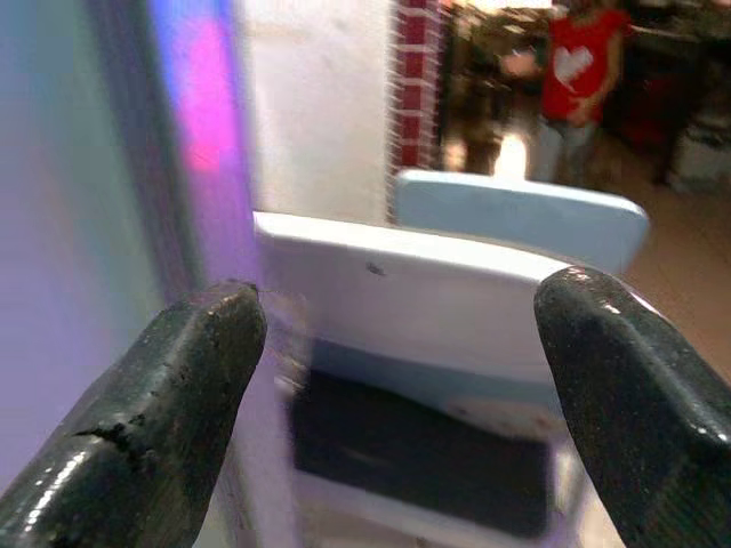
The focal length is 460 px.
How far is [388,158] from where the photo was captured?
86.5 cm

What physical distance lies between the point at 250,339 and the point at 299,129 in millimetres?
837

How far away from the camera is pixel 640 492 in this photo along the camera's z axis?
0.07 m

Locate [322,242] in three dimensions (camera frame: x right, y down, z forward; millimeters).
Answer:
(-29, -18, 312)

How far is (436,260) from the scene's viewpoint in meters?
0.29

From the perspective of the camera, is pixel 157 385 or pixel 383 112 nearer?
pixel 157 385

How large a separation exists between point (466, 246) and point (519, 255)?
0.109ft

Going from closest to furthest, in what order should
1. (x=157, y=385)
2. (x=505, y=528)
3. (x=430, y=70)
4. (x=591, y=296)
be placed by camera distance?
(x=157, y=385)
(x=591, y=296)
(x=505, y=528)
(x=430, y=70)

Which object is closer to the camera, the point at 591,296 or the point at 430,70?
the point at 591,296

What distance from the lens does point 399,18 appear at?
2.394 feet

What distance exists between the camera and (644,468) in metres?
0.07

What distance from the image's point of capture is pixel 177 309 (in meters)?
0.08

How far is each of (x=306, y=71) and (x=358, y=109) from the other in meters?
0.11

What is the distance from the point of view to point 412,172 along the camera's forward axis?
732mm

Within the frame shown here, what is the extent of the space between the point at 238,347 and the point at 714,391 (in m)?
0.08

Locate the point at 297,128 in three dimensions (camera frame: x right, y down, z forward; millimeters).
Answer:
(-128, -269, 875)

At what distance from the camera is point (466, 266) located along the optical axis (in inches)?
11.26

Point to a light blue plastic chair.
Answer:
[501,216]
